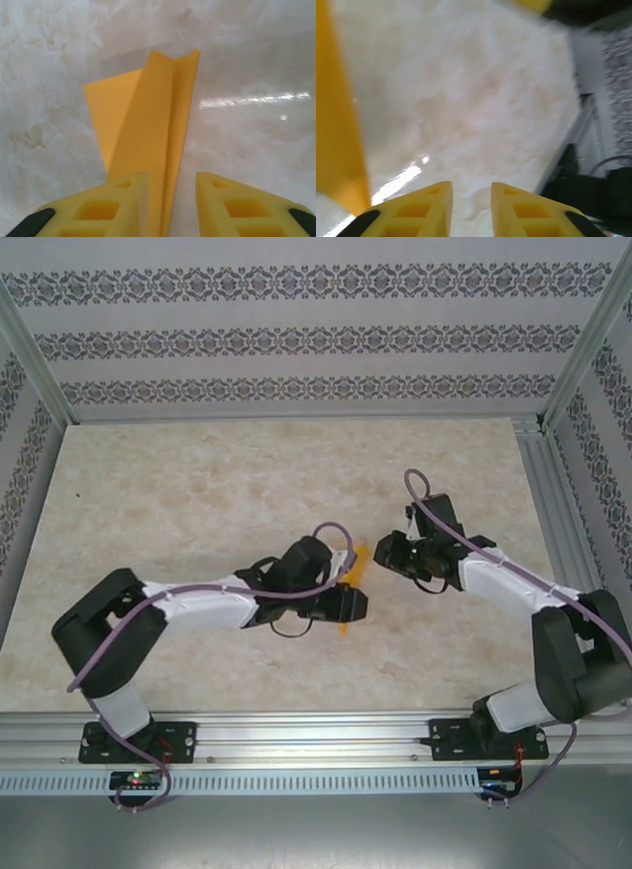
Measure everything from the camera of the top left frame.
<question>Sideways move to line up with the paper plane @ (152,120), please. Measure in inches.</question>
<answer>left 0.5</answer>
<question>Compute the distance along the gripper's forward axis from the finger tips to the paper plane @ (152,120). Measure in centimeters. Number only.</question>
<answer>7.6</answer>
